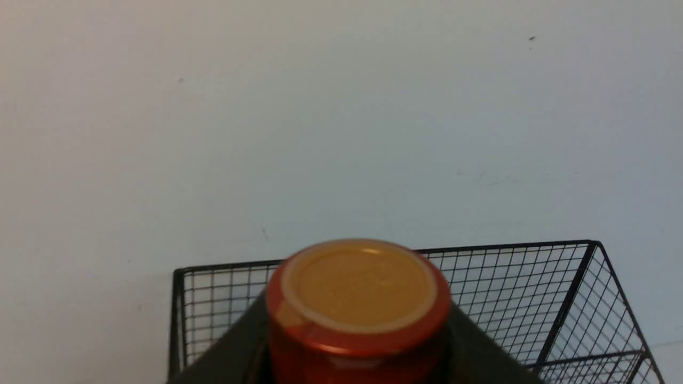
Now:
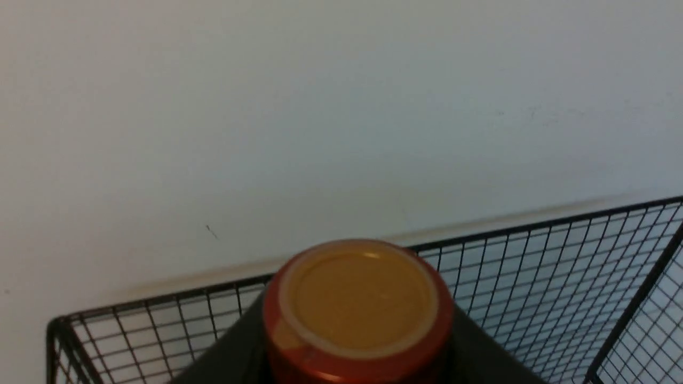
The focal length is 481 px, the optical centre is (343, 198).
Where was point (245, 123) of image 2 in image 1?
[304, 164]
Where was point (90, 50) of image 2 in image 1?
[232, 113]
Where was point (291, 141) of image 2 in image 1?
[329, 178]
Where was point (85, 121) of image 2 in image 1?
[217, 151]
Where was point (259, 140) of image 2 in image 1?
[310, 175]
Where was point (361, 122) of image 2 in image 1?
[373, 172]
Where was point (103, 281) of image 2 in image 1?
[195, 257]
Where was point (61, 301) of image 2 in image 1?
[165, 268]
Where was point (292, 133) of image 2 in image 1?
[330, 173]
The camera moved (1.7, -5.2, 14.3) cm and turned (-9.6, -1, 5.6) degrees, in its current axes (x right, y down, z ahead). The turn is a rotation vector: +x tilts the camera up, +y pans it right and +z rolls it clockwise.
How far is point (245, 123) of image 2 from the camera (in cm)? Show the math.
Same point in image 1: (304, 164)
Lens distortion: small
Without the rotation = (304, 164) rotated by (9.6, 1, -5.6) degrees = (304, 85)
Shift in x = 304 - 245 = 59 px
Pixels from centre = 304 - 343 = -39 px
Depth = (focal length · move right - pixels from centre · move ahead) / shift = (481 · 1.7 - (-39) · 14.3) / 59 = (817.7 - (-557.7)) / 59 = 1375.4 / 59 = 23.3 cm
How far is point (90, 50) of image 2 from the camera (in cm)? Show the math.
Same point in image 1: (232, 113)
Lens distortion: small
Without the rotation = (232, 113) rotated by (9.6, 1, -5.6) degrees = (224, 39)
Shift in x = 224 - 90 = 134 px
Pixels from centre = 224 - 343 = -119 px
Depth = (focal length · move right - pixels from centre · move ahead) / shift = (481 · 1.7 - (-119) · 14.3) / 134 = (817.7 - (-1701.7)) / 134 = 2519.4 / 134 = 18.8 cm
